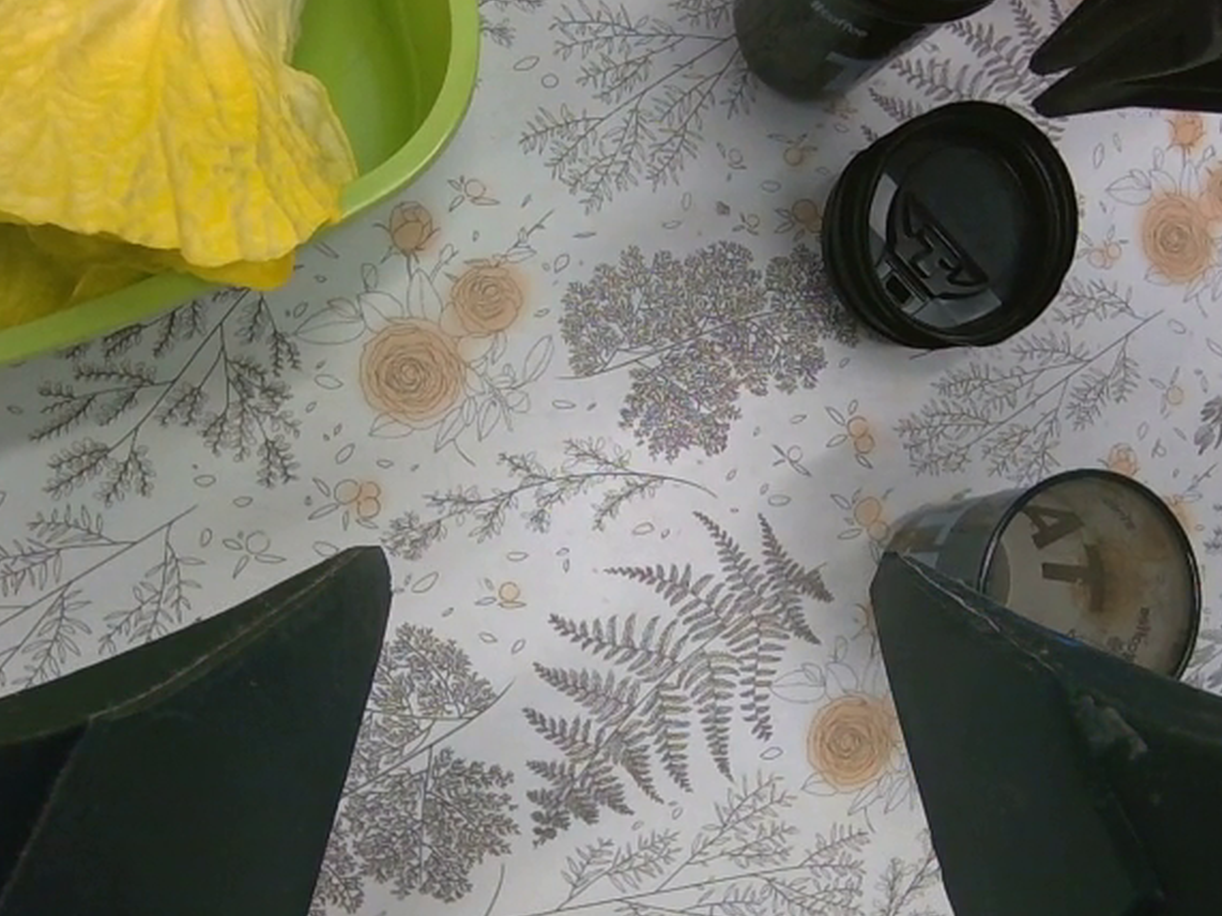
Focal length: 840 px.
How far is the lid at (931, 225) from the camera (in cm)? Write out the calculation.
Real size ≈ 10.4 cm
Opposite edges: (825, 225), (1075, 225)
Apparent size = 1075 − 825 = 250 px
Distance from the camera = focal length × real size / apparent size = 840 × 10.4 / 250 = 34.9 cm
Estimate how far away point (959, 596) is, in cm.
11.9
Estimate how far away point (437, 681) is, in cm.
32.1
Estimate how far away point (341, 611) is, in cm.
12.7
